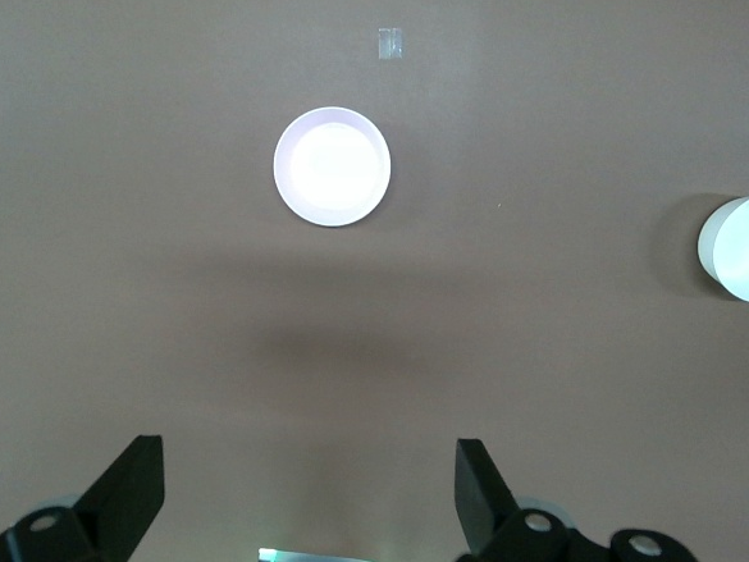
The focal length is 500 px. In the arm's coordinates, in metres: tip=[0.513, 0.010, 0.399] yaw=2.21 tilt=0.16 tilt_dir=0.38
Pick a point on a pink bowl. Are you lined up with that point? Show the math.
Pink bowl: pixel (330, 167)
Going straight down, the gripper lands at: (348, 228)
Offset right in the image ≈ -0.018 m
Offset up in the image ≈ 0.070 m
Image right, in the arm's axes = (cos(yaw), sin(yaw)) = (cos(2.21), sin(2.21)) = (-0.597, 0.803)
Image up, in the arm's axes = (-sin(yaw), cos(yaw)) = (-0.803, -0.597)
Move = offset right × image right + offset up × image up = -0.018 × (-0.597, 0.803) + 0.070 × (-0.803, -0.597) = (-0.045, -0.056) m
New position = tip + move = (0.513, 0.010) + (-0.045, -0.056) = (0.468, -0.046) m
Distance to move = √((-0.045)² + (-0.056)²) = 0.072 m
Lined up (within 0.02 m)? 0.072 ≥ 0.02, so no
